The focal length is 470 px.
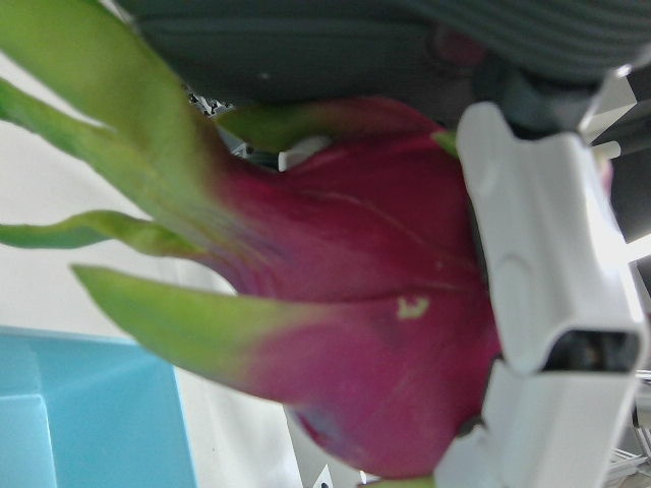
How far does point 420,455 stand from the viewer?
0.107 metres

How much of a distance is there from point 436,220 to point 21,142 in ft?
1.538

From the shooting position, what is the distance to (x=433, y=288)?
0.094 m

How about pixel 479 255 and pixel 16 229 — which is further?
pixel 16 229

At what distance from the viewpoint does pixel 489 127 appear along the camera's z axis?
0.252ft

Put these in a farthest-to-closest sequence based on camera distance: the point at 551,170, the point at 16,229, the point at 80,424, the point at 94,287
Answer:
1. the point at 80,424
2. the point at 16,229
3. the point at 94,287
4. the point at 551,170

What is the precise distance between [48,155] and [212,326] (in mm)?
473

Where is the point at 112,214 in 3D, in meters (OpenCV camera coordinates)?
(-0.058, -0.008, 0.126)

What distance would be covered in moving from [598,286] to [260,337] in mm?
61

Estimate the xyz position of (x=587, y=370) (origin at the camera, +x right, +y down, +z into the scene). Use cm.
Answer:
(3.9, 1.9, 7.0)

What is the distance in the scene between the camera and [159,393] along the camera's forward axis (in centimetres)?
35.8

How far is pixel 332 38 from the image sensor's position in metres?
0.077

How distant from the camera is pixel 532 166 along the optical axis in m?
0.072

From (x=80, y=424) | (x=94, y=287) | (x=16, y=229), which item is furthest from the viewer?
(x=80, y=424)

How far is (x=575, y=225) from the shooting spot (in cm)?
7.0

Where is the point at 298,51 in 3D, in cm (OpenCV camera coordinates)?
(-0.5, -3.3, 8.0)

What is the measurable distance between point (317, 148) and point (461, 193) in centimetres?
3.1

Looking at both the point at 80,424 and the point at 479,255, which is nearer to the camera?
the point at 479,255

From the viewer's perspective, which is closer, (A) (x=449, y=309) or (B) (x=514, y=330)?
(B) (x=514, y=330)

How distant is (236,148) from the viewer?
0.114 meters

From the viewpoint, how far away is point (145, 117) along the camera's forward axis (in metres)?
0.089

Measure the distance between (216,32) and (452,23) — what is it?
1.47 inches

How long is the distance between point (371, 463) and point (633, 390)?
60 mm
